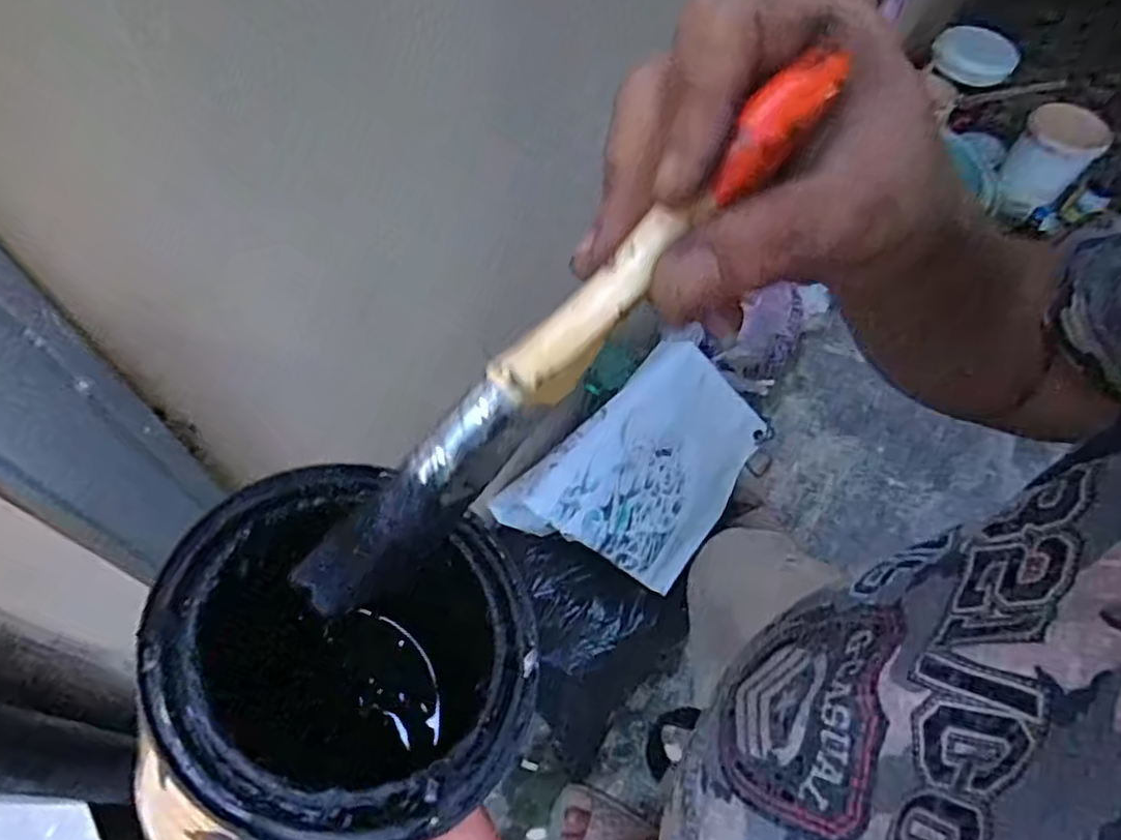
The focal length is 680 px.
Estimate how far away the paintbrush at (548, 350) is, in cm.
16.4
